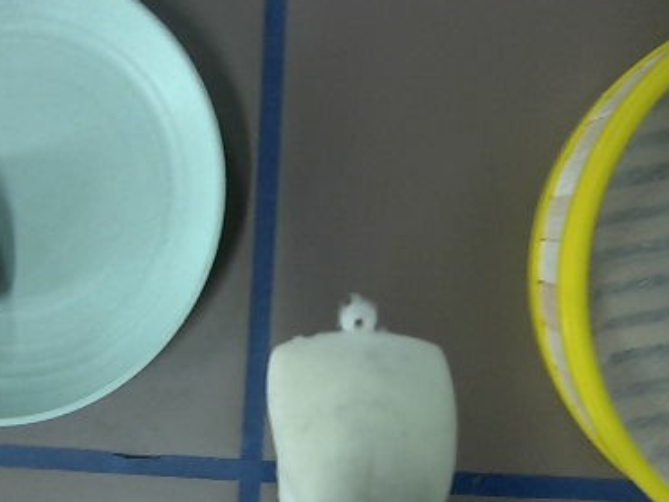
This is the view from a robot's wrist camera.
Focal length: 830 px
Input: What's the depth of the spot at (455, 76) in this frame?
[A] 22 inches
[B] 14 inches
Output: [B] 14 inches
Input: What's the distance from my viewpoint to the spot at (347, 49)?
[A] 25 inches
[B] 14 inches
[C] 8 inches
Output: [B] 14 inches
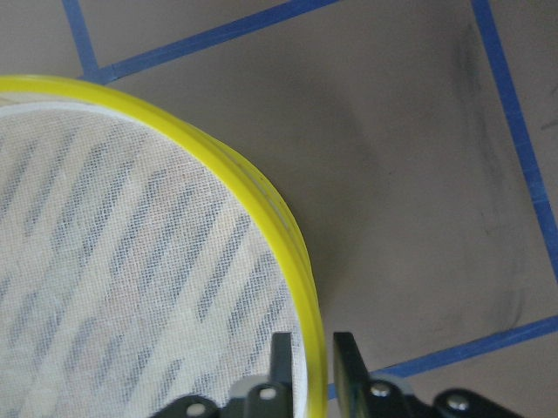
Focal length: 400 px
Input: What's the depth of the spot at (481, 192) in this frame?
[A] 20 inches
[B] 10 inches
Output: [B] 10 inches
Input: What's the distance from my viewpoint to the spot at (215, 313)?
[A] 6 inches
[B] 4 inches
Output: [A] 6 inches
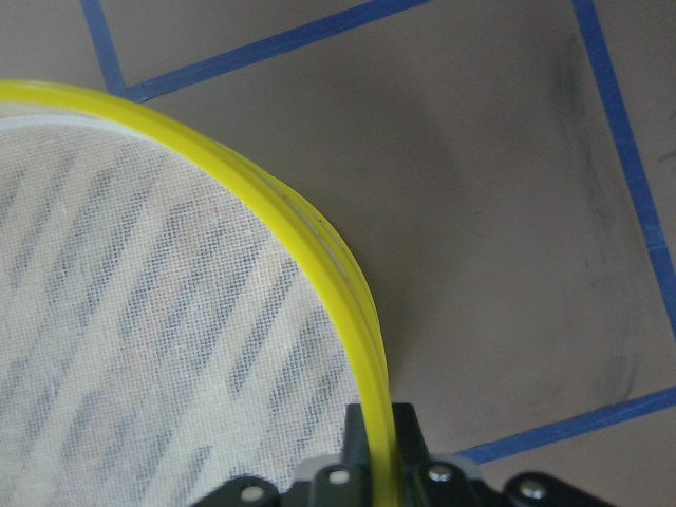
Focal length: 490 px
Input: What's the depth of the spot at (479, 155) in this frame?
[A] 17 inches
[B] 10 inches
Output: [B] 10 inches
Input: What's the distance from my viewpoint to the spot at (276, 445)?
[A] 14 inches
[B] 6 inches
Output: [B] 6 inches
